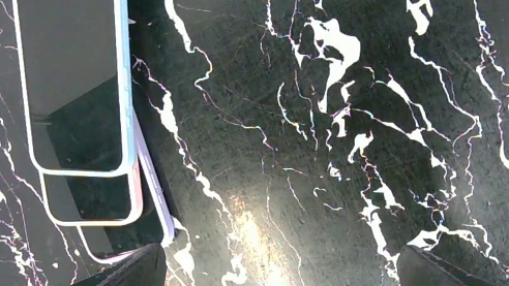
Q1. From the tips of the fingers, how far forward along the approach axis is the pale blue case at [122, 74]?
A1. About 14.2 centimetres, forward only.

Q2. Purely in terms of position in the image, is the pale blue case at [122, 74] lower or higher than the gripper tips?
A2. In the image, the pale blue case at [122, 74] appears higher than the gripper tips.

